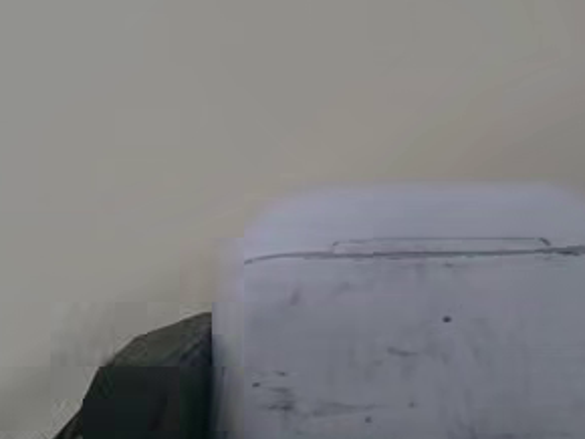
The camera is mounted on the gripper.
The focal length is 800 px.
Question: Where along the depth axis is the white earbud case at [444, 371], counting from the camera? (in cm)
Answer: 7.6

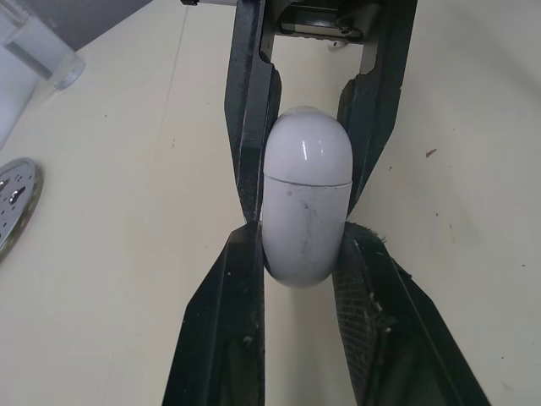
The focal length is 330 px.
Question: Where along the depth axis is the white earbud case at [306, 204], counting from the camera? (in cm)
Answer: 7.5

